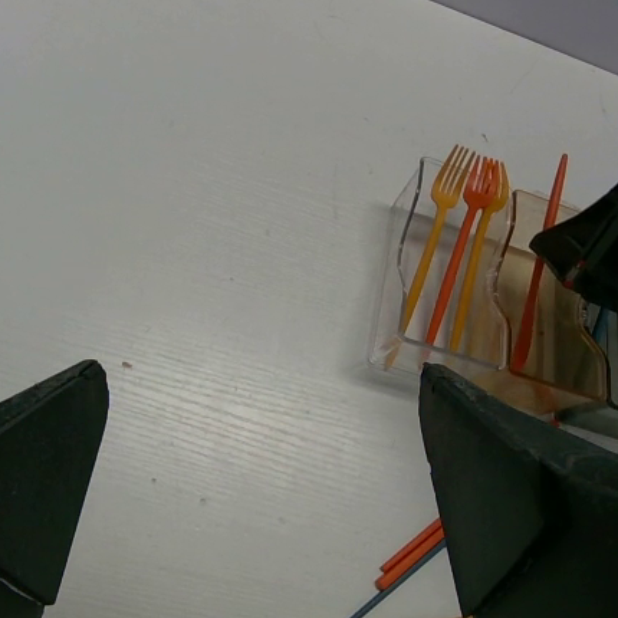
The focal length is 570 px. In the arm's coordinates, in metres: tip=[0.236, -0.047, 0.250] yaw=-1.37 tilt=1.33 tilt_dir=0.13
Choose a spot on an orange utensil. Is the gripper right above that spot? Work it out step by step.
Orange utensil: at (526, 329)
Spot straight below the gripper: (172, 491)
Offset right in the image ≈ 0.271 m
Offset up in the image ≈ 0.132 m
Image right, in the arm's axes = (cos(yaw), sin(yaw)) = (cos(-1.37), sin(-1.37)) = (0.199, -0.980)
Image up, in the arm's axes = (-sin(yaw), cos(yaw)) = (0.980, 0.199)
Move = offset right × image right + offset up × image up = 0.271 × (0.199, -0.980) + 0.132 × (0.980, 0.199) = (0.183, -0.239) m
Target = tip + move = (0.236, -0.047) + (0.183, -0.239) = (0.419, -0.286) m
Distance to move = √(0.183² + (-0.239)²) = 0.301 m
Lined up (within 0.02 m)? 0.301 ≥ 0.02, so no
